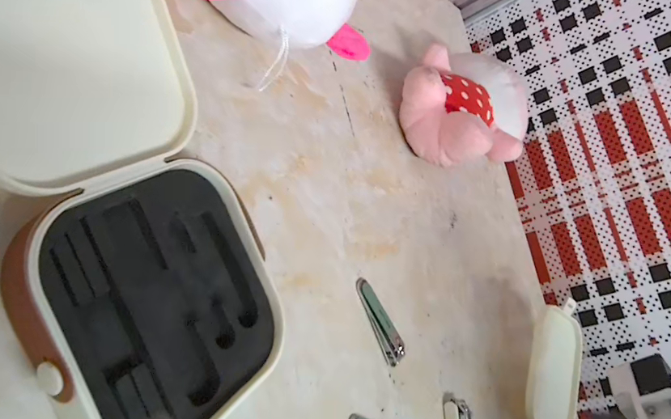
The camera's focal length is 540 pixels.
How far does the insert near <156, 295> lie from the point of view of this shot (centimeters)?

I'd estimate 24.3 cm.

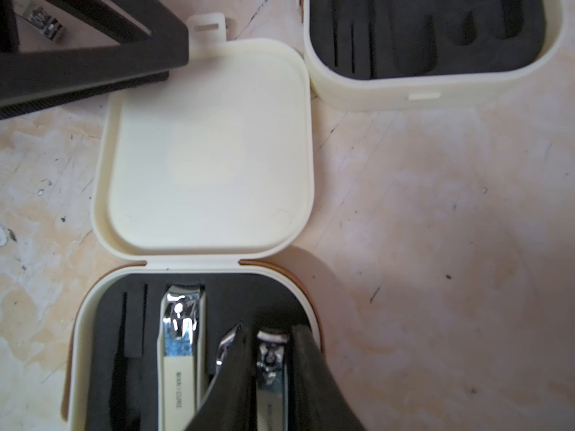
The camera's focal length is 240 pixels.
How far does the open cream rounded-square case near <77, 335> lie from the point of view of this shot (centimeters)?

I'd estimate 10.9 cm.

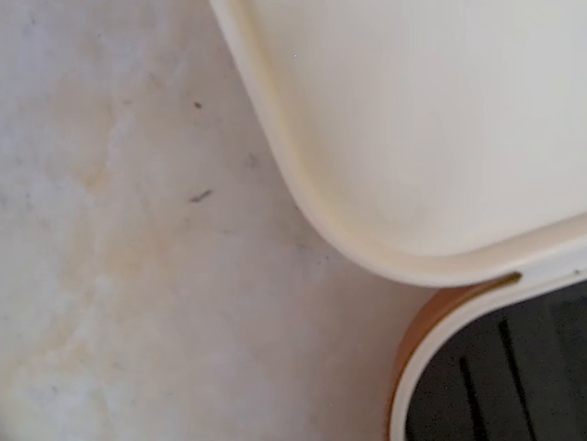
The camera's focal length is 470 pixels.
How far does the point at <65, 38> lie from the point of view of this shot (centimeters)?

I'd estimate 11.8 cm.

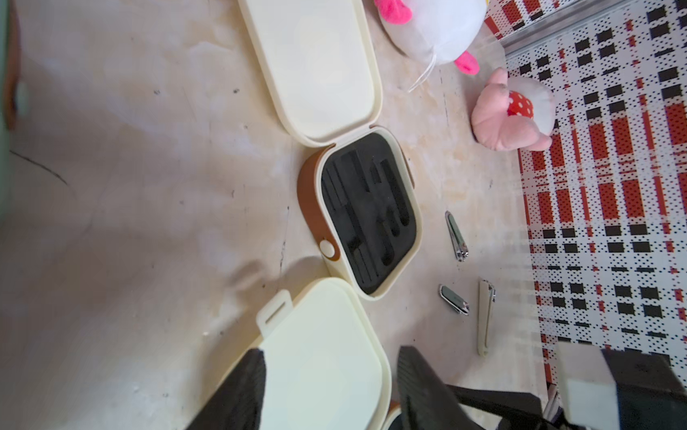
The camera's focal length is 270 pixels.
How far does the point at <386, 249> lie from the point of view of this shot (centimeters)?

I'd estimate 21.2 cm.

